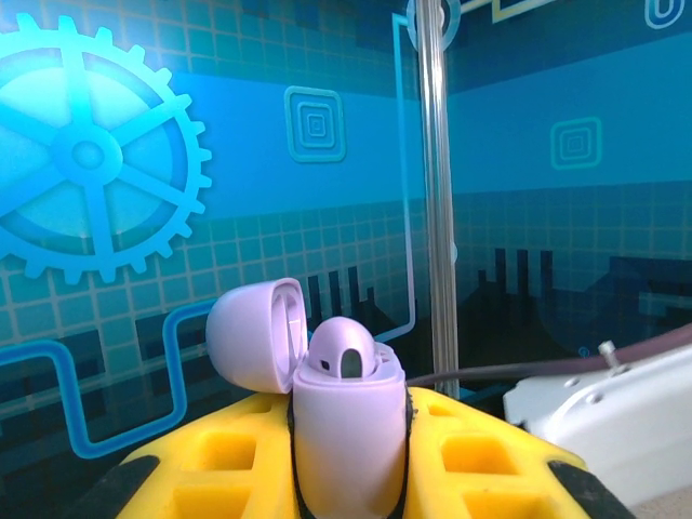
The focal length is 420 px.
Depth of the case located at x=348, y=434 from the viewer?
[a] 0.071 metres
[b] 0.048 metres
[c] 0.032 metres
a

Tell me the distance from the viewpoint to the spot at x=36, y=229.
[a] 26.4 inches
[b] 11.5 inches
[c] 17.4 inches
c

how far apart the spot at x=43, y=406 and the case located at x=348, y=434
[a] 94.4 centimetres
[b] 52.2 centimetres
b

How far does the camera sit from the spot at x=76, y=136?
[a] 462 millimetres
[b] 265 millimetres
a

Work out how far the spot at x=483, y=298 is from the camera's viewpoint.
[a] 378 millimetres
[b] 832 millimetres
b

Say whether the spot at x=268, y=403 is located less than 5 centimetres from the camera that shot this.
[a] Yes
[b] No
b

